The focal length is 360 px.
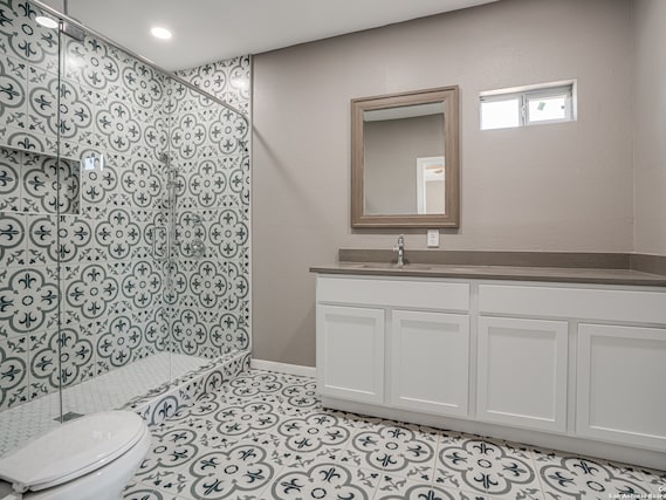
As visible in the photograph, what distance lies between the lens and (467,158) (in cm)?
238

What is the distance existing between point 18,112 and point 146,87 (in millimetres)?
1017

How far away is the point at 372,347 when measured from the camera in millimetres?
2115

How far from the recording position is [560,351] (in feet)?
5.82

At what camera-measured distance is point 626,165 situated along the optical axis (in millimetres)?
2075

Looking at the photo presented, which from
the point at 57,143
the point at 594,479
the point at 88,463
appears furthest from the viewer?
the point at 57,143

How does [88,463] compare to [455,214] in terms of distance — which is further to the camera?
[455,214]

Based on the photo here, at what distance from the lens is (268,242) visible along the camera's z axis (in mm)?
2929

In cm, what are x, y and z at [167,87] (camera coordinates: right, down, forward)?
(-141, -139, 310)

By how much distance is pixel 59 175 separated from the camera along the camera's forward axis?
93.1 inches

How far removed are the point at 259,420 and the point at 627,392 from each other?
1.88 m

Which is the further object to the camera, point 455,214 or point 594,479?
point 455,214

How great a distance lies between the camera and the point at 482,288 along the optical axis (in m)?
1.91

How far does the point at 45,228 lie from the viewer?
228 cm

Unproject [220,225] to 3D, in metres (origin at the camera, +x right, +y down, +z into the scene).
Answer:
(-0.93, -0.20, 3.00)

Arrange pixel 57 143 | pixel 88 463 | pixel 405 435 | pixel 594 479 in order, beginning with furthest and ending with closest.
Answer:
1. pixel 57 143
2. pixel 405 435
3. pixel 594 479
4. pixel 88 463

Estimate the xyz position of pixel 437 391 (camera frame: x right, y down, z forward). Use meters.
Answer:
(0.57, 0.78, 1.99)

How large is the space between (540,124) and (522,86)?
0.27 meters

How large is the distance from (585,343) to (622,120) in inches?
51.9

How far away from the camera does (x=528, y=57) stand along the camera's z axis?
2238mm

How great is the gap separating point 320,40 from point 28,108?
1950 millimetres

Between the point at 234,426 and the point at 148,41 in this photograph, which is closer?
the point at 234,426

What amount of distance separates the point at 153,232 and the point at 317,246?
1.38m
